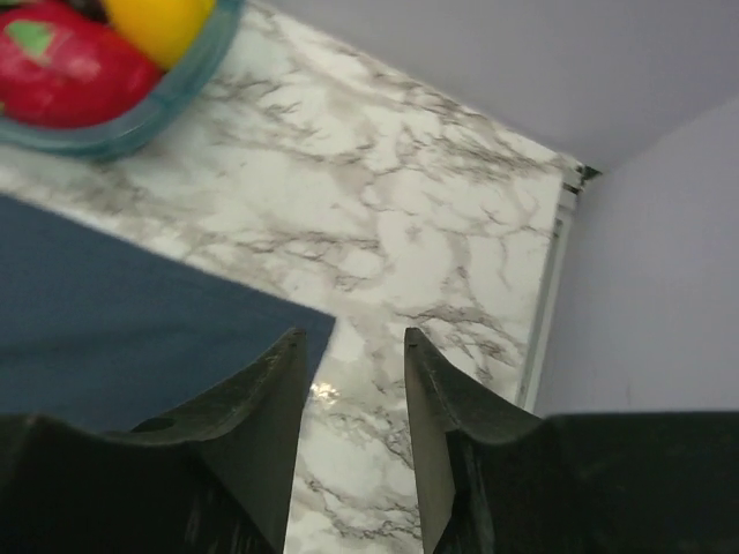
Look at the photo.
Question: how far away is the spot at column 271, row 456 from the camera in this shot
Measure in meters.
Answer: About 0.101 m.

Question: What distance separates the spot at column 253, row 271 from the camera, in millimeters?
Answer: Its depth is about 383 mm.

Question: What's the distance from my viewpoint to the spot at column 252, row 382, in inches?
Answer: Estimated at 3.9 in.

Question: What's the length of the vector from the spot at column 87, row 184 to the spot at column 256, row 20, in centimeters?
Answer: Around 22.5 cm.

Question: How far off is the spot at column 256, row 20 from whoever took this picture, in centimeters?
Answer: Roughly 43.8 cm from the viewpoint.

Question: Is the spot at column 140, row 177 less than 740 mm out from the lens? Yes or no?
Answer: yes

